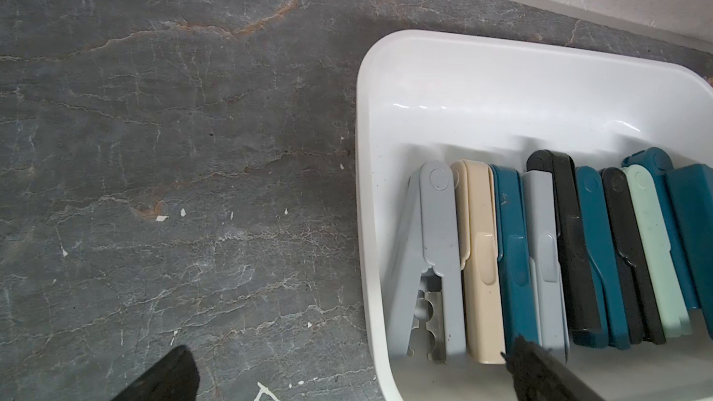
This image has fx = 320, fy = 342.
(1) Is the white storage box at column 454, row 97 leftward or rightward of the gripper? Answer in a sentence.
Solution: With the gripper as reference, the white storage box sits to the right.
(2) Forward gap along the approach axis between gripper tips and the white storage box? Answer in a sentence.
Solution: Along the gripper's pointing direction, the white storage box lies ahead of the fingertips by 24 cm.
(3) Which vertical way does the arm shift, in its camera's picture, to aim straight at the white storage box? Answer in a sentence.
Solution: To line up on the white storage box, the camera view shows the gripper should go up.
